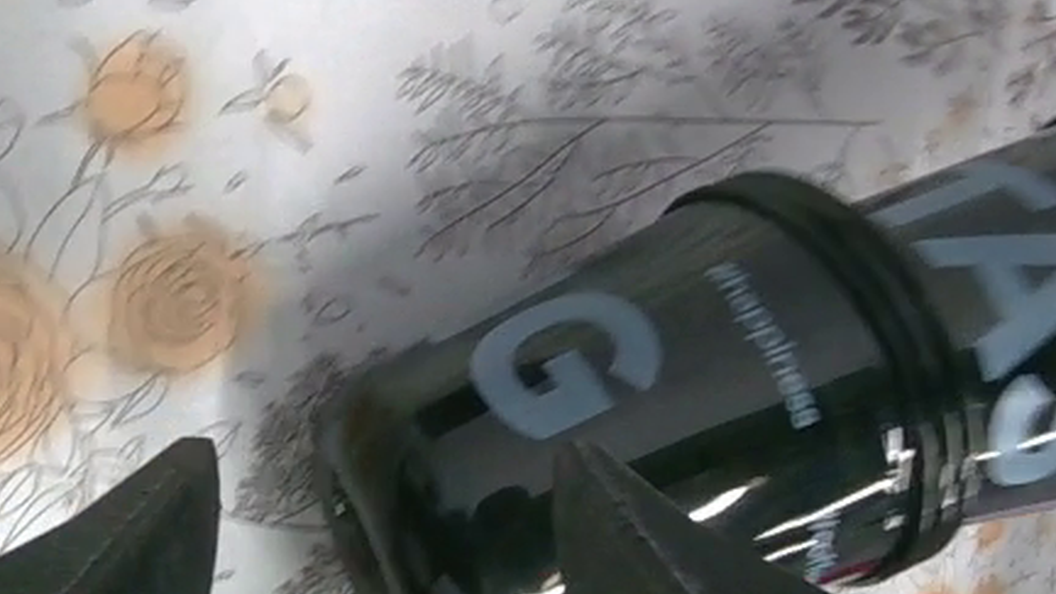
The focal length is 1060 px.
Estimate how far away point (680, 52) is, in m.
0.257
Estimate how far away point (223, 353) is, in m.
0.205
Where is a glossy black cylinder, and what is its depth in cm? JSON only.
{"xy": [1030, 338], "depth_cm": 18.5}
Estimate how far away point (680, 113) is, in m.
0.262
